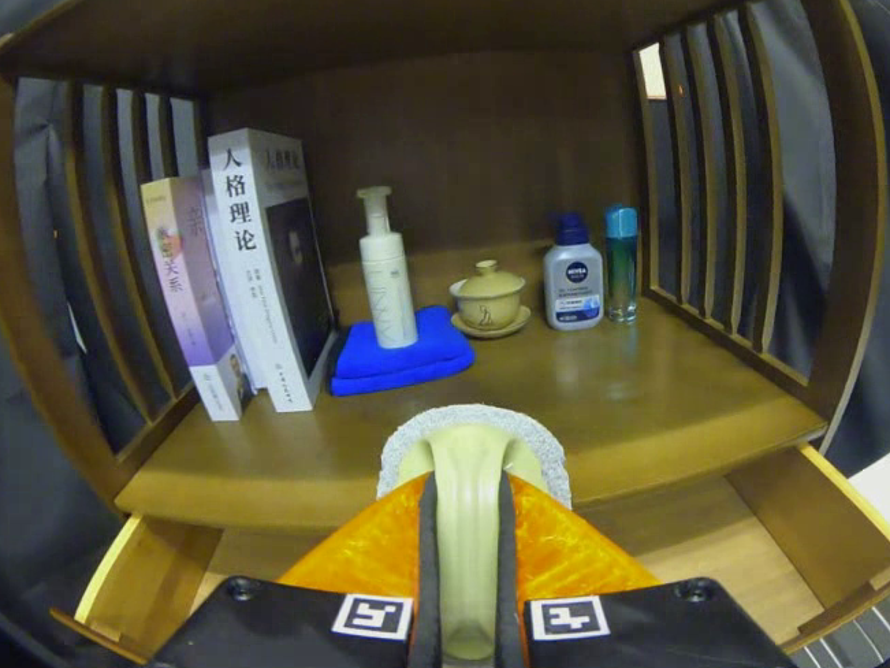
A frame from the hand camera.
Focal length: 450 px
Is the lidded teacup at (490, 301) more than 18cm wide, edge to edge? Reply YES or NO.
NO
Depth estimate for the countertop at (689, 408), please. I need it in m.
The camera is 0.31m from the countertop at (689, 408).
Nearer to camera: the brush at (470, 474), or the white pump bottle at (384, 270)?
The brush.
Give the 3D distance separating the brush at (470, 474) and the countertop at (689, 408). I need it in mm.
Estimated: 248mm.
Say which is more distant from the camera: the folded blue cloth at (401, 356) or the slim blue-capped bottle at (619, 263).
The slim blue-capped bottle is farther.
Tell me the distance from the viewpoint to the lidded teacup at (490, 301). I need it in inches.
The depth is 18in.
